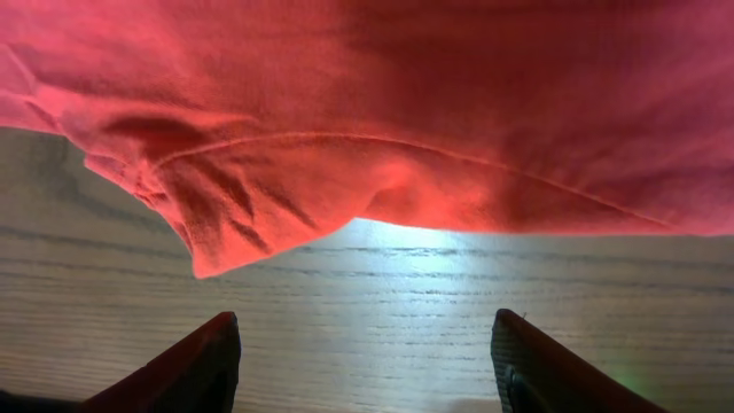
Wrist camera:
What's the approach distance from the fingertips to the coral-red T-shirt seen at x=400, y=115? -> 3.5 centimeters.
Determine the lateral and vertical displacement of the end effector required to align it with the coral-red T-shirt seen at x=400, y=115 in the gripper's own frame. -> Right: 1.0 centimeters and up: 5.0 centimeters.
